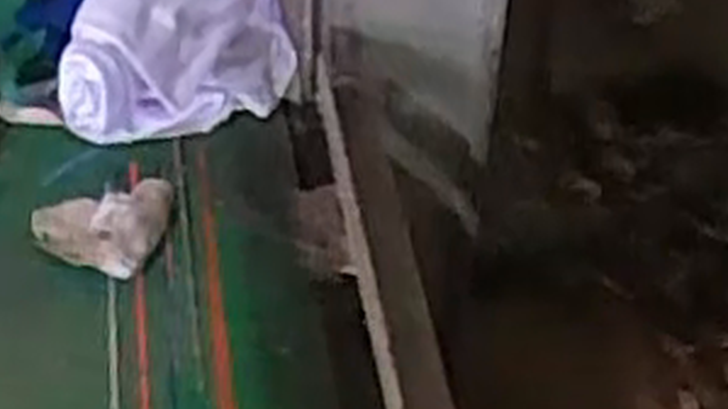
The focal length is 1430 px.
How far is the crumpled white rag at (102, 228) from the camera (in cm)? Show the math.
Edges: (32, 235), (174, 197)
Real size: about 8.9 cm
Size in pixels = sqrt((174 - 32)^2 + (235 - 197)^2) = 147 px
Distance from the camera = focal length * real size / size in pixels = 1430 * 8.9 / 147 = 86.6 cm
